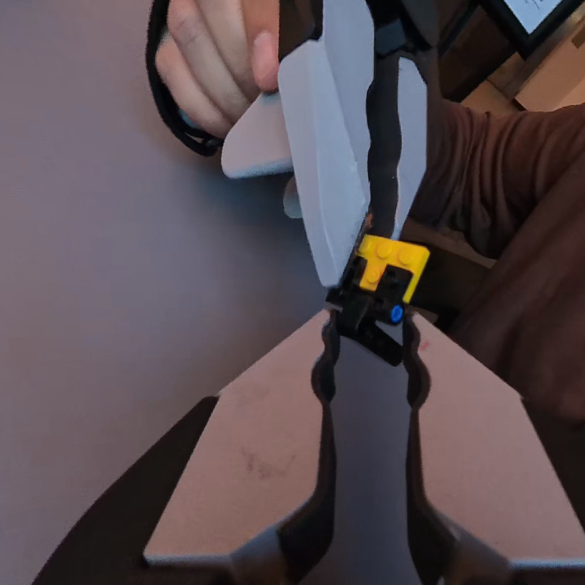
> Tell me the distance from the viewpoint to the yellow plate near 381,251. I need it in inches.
4.9 inches.
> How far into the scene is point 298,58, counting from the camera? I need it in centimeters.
12.8 centimeters.
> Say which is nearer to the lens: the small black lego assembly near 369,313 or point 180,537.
Point 180,537.
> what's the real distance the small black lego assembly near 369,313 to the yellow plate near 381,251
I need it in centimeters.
1.8 centimeters.
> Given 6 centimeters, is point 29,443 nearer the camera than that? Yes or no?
No.
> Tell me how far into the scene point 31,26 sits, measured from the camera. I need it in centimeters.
26.6 centimeters.
